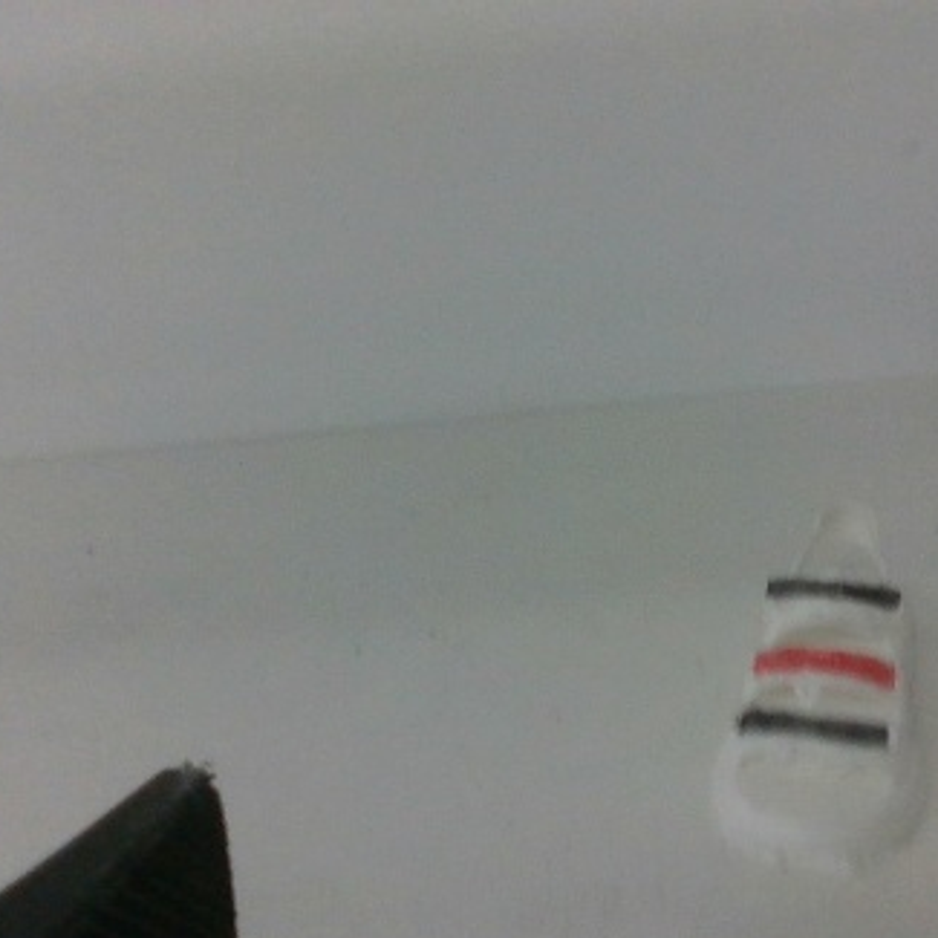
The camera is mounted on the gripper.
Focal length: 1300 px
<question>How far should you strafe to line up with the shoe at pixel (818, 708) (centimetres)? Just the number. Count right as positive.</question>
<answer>6.8</answer>
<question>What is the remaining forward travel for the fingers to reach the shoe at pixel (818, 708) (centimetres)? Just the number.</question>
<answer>22.9</answer>
